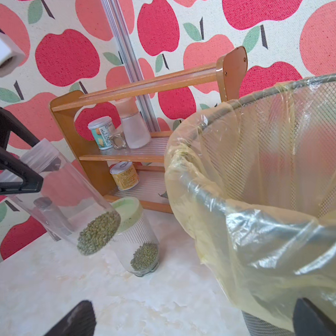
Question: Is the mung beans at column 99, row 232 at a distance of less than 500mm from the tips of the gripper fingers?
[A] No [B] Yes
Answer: B

